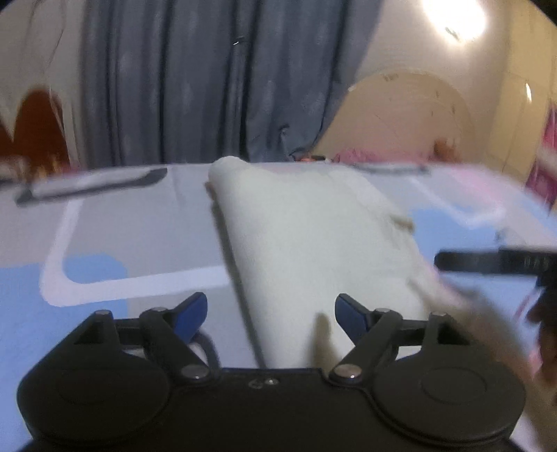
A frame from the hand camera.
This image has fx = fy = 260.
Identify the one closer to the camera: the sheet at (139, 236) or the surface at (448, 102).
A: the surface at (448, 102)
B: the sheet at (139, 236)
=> B: the sheet at (139, 236)
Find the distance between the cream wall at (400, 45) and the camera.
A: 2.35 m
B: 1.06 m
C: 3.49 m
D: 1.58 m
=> B: 1.06 m
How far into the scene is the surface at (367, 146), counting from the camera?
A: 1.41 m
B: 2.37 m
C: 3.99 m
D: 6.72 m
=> A: 1.41 m
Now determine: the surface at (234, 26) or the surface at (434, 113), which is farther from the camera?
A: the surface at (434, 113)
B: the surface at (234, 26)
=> A: the surface at (434, 113)
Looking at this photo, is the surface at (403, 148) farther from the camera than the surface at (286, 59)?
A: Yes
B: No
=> A: Yes
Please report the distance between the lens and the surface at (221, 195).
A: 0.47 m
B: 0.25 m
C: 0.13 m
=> B: 0.25 m
